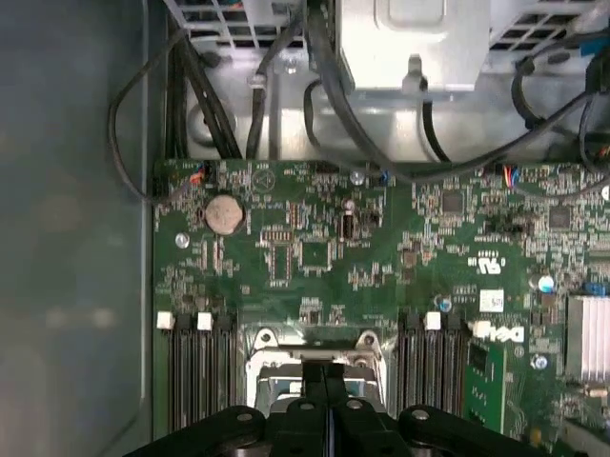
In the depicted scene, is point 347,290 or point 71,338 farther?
point 347,290

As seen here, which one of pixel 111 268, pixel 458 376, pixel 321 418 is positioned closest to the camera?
pixel 321 418

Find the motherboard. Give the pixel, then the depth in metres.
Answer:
(306, 256), 0.205 metres

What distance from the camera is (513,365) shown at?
20.4 centimetres

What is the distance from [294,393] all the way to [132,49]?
0.178 meters

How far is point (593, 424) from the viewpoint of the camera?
0.203m

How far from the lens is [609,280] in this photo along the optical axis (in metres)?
0.202

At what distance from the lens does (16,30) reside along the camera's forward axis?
0.361 feet

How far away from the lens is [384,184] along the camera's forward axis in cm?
19.7

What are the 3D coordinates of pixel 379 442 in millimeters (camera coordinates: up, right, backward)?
(-50, 18, -89)

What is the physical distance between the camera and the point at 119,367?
6.98 inches

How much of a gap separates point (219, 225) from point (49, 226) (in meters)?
0.085

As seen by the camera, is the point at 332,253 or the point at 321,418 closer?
the point at 321,418

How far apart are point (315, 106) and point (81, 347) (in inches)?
6.56

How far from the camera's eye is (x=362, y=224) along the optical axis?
0.668 ft

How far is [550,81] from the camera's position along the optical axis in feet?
0.708

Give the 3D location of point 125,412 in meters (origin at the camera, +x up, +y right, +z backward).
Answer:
(-0.088, -0.087, -0.183)

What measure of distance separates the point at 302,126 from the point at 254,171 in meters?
0.040
